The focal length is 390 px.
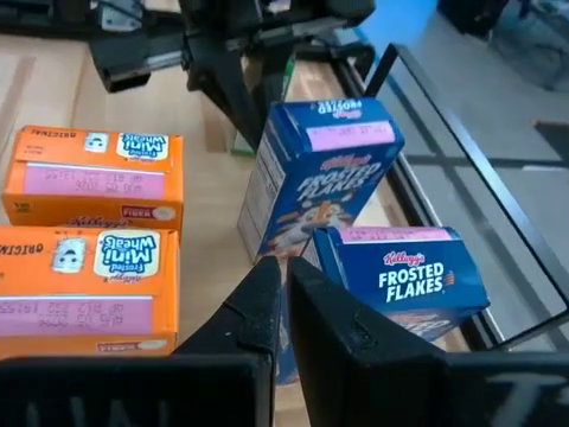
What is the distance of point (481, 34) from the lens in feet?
10.383

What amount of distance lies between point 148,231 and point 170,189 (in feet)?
0.077

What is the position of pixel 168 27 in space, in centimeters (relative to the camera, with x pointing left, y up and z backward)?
(16.4, 26.4, -53.4)

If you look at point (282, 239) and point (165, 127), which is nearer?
point (282, 239)

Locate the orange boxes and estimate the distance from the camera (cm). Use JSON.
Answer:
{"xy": [66, 285], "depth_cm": 12.4}

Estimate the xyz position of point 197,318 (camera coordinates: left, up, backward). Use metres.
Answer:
(0.059, -0.070, -0.255)

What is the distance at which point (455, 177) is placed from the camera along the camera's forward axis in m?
1.987

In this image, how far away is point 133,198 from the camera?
0.152 meters

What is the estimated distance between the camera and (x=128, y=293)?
0.127m

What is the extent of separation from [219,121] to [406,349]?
425mm

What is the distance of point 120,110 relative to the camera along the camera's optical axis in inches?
16.65

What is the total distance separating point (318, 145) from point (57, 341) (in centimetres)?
14.7

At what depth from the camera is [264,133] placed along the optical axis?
0.231 meters

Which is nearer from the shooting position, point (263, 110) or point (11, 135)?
point (263, 110)

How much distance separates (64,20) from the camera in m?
0.470

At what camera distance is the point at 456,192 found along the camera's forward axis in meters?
1.903

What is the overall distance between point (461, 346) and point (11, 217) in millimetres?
350

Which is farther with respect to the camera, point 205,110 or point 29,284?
point 205,110
